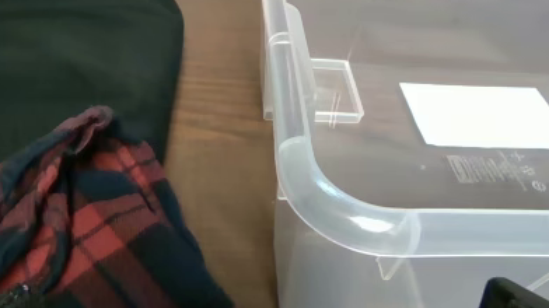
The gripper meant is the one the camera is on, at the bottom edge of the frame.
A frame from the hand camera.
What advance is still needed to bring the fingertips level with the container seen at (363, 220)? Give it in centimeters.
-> 3.0 centimeters
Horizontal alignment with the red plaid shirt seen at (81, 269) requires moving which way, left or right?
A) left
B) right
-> A
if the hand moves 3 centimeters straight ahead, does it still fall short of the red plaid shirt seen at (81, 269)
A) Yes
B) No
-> A
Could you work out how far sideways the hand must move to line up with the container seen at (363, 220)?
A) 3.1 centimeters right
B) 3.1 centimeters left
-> A
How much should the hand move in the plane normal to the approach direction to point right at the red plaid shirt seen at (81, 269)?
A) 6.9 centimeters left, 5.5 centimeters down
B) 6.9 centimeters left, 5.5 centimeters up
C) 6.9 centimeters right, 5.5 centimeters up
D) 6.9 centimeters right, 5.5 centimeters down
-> A
